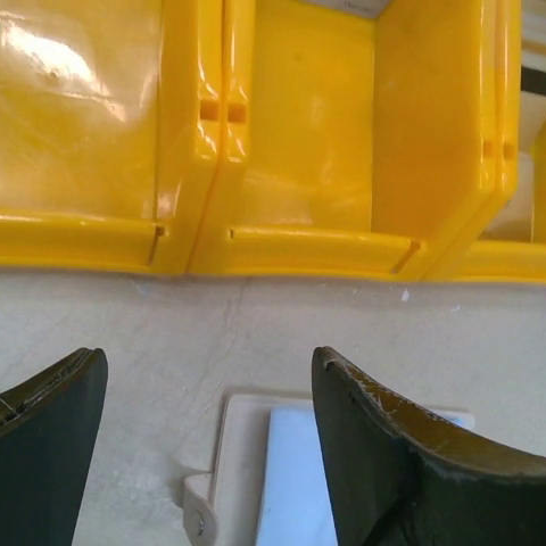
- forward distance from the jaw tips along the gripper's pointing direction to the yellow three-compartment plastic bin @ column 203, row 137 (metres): 0.065
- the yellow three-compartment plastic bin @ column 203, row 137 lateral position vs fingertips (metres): 0.002 left
